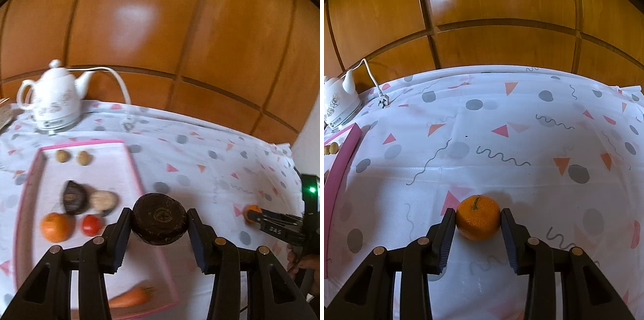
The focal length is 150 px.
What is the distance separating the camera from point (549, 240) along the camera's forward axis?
0.378 ft

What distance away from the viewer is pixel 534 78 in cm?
32.8

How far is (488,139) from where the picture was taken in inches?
8.08

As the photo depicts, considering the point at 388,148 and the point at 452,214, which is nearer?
the point at 452,214

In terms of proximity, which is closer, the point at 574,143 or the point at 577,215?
the point at 577,215

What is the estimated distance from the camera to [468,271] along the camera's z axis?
0.333ft

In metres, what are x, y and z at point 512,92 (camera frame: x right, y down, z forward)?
(0.054, -0.129, 0.266)

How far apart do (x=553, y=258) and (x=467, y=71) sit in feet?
1.371

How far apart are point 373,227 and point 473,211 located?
12.2 centimetres

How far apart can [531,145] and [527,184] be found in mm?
61

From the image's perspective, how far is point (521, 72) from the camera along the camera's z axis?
34.6cm

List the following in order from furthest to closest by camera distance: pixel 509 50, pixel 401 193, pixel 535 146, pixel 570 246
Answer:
pixel 509 50 > pixel 535 146 > pixel 401 193 > pixel 570 246

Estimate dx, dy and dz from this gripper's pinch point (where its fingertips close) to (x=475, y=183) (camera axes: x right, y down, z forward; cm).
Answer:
(-0.5, -2.1, 3.4)

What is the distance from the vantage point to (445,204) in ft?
0.476

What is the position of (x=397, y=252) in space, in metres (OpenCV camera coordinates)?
(-0.050, 0.053, 0.065)

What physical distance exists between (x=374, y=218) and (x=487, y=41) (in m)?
0.432

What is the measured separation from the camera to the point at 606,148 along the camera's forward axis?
18.3 cm

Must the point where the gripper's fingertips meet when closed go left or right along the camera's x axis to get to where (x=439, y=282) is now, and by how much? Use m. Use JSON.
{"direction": "left", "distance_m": 0.033}

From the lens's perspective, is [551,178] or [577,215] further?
[551,178]

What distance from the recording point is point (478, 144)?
201 mm

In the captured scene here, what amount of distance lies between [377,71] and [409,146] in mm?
389

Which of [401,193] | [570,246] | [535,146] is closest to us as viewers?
[570,246]

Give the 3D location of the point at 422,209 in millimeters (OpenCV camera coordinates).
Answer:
(-64, 50, 142)

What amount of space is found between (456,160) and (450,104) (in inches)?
5.44

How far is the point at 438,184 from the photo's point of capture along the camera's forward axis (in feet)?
0.528

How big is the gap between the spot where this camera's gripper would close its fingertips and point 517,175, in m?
0.063

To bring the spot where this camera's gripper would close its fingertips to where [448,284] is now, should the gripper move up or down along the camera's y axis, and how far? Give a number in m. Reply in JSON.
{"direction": "down", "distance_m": 0.058}
